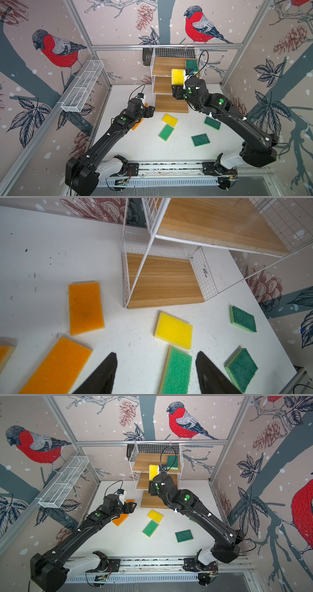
At what distance from the camera does the yellow sponge at (174, 330) appear? Answer in a sentence.
From where the picture was taken, the yellow sponge at (174, 330) is about 32.4 cm away.
side-to-side offset of the yellow sponge at (174, 330) from fingertips
Answer in a sentence.
Laterally, the yellow sponge at (174, 330) lies away from the gripper tips by 5.6 cm to the right.
